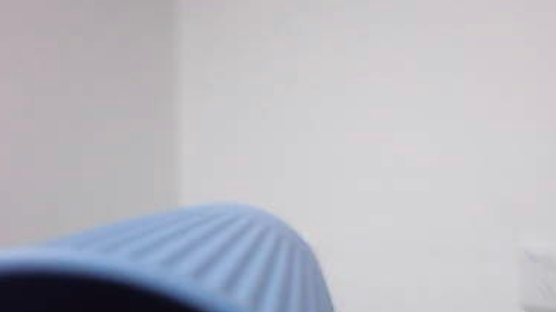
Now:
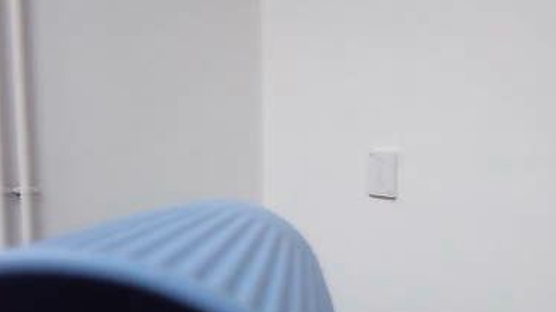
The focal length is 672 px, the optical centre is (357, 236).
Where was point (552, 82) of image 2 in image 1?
[448, 177]
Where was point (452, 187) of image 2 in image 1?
[362, 270]
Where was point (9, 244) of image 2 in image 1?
out of view
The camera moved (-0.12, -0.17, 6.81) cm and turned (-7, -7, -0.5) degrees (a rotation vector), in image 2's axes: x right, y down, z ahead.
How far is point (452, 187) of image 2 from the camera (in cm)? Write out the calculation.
In image 1: (362, 270)
Lens distortion: small
Corrected for the turn = (362, 270) rotated by (7, 7, 0.5) degrees = (445, 188)
Disparity in x = 445 − 452 = -7 px, too small to triangulate
Depth ≈ 107.3 cm
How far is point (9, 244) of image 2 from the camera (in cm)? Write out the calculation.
In image 1: out of view, so can't triangulate
Depth ≈ 122.6 cm
